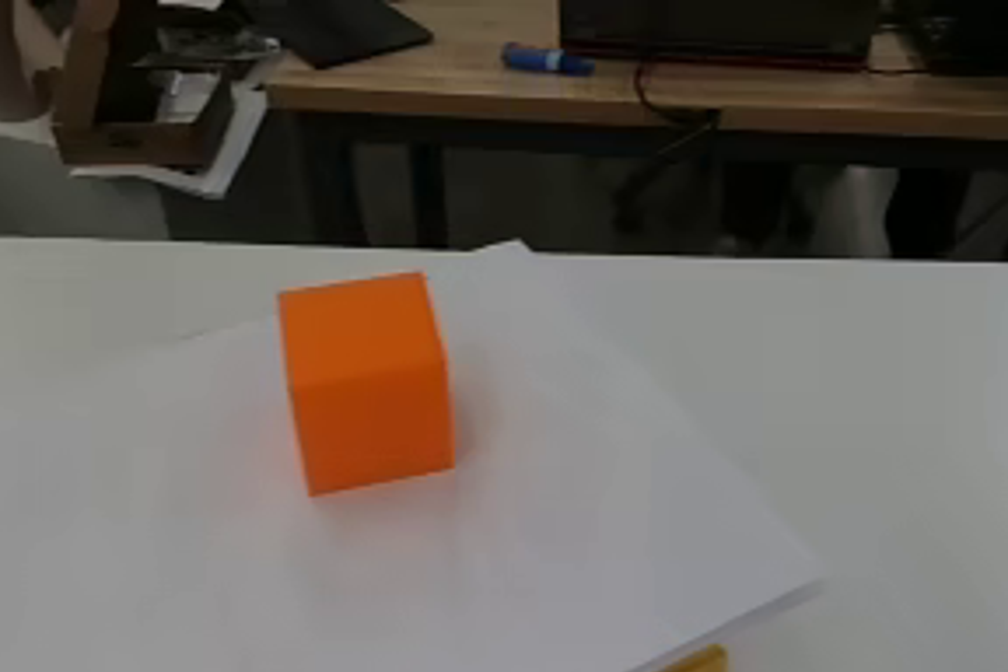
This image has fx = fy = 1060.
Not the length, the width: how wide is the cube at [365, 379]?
5.0 cm
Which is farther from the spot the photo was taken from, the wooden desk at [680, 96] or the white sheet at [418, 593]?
the wooden desk
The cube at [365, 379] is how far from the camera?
33.4 cm
